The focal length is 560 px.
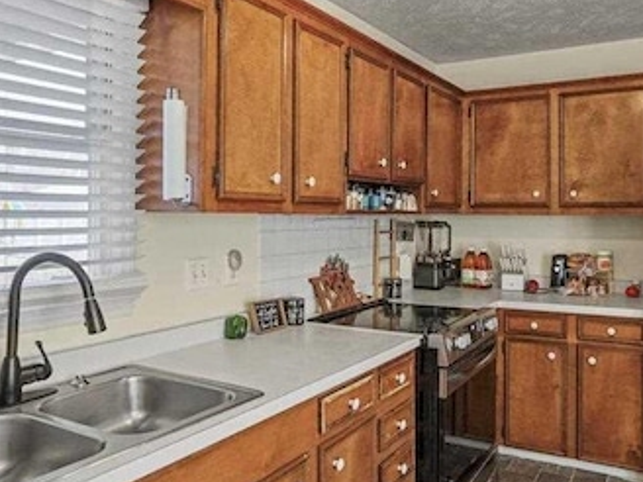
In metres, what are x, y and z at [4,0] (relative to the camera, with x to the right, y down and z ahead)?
(-0.85, -0.66, 1.57)

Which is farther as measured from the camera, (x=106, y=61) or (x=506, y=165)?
(x=506, y=165)

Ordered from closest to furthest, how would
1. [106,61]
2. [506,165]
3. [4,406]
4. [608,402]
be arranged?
[4,406] → [106,61] → [608,402] → [506,165]

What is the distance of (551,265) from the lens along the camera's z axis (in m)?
3.62

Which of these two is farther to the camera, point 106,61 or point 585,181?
point 585,181

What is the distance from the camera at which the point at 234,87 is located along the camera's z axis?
1.90m

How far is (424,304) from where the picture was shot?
3064mm

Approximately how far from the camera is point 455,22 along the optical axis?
3.03 meters

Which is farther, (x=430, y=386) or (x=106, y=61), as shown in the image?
(x=430, y=386)

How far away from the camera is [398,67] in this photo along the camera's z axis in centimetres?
285

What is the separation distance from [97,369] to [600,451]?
2.60 metres

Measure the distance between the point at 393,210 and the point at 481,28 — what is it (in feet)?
3.91

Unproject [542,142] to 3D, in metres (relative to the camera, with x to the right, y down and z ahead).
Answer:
(1.37, -0.61, 3.36)

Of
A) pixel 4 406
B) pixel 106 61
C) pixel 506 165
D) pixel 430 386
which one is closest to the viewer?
pixel 4 406

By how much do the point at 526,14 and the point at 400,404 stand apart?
2.11 metres

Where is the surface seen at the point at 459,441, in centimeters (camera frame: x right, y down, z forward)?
(63, 90, 253)

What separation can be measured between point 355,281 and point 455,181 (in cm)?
98

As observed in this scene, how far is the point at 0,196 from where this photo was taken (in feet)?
5.37

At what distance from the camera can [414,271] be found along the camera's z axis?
3.66 m

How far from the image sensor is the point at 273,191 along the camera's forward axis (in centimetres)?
208

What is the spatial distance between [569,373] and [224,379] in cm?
213

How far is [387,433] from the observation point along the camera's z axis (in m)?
2.12

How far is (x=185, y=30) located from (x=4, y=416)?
1.23 metres
